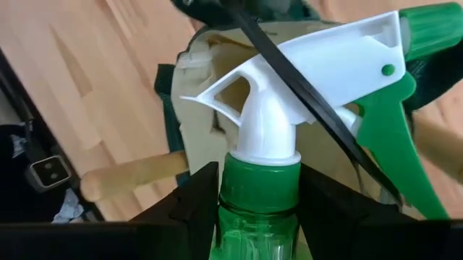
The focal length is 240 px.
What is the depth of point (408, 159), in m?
0.090
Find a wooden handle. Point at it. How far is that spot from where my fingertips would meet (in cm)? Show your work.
Where the fingertips would meet: pixel (258, 170), depth ≈ 10.9 cm
Wooden handle: pixel (105, 181), depth ≈ 12.3 cm
Ahead = object depth - fingertip depth = 12.3 - 10.9 = 1.4 cm
Right of the fingertips ≈ -8.0 cm
Down from the fingertips ≈ 0.9 cm
Distance = √(ahead² + right² + down²) = √(1.4² + (-8.0)² + 0.9²) = 8.2 cm
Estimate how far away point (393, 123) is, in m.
0.088
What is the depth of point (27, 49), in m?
0.365
